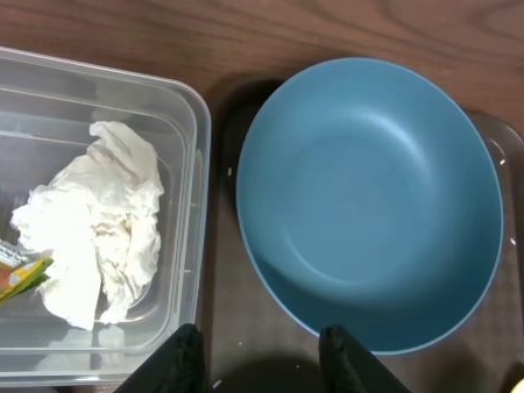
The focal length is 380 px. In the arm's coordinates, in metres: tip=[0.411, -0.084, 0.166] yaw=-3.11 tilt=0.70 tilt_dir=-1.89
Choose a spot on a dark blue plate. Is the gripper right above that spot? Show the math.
Dark blue plate: at (368, 198)
Where the gripper would land: (186, 305)
Offset right in the picture ≈ 0.140 m
Offset up in the picture ≈ 0.083 m
Picture right, in the arm's axes = (cos(yaw), sin(yaw)) = (cos(-3.11), sin(-3.11)) = (-1.000, -0.032)
Picture up, in the arm's axes = (-sin(yaw), cos(yaw)) = (0.032, -1.000)
Move = offset right × picture right + offset up × picture up = 0.140 × (-1.000, -0.032) + 0.083 × (0.032, -1.000) = (-0.137, -0.087) m
Target = tip + move = (0.411, -0.084) + (-0.137, -0.087) = (0.274, -0.171) m
Length of the move = √((-0.137)² + (-0.087)²) = 0.162 m
Lined up (within 0.02 m)? 0.162 ≥ 0.02, so no
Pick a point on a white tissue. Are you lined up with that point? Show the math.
White tissue: at (86, 220)
Where the gripper would land: (186, 305)
Offset right in the picture ≈ -0.060 m
Offset up in the picture ≈ 0.047 m
Picture right, in the arm's axes = (cos(yaw), sin(yaw)) = (cos(-3.11), sin(-3.11)) = (-1.000, -0.032)
Picture up, in the arm's axes = (-sin(yaw), cos(yaw)) = (0.032, -1.000)
Move = offset right × picture right + offset up × picture up = -0.060 × (-1.000, -0.032) + 0.047 × (0.032, -1.000) = (0.062, -0.045) m
Target = tip + move = (0.411, -0.084) + (0.062, -0.045) = (0.473, -0.129) m
Length of the move = √(0.062² + (-0.045)²) = 0.077 m
Lined up (within 0.02 m)? 0.077 ≥ 0.02, so no
